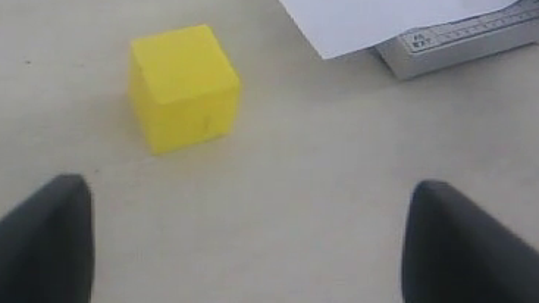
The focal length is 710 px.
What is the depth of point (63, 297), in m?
0.103
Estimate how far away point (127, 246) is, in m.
0.462
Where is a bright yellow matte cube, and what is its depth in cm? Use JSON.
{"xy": [182, 75], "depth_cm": 48.4}
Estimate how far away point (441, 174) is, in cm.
54.0
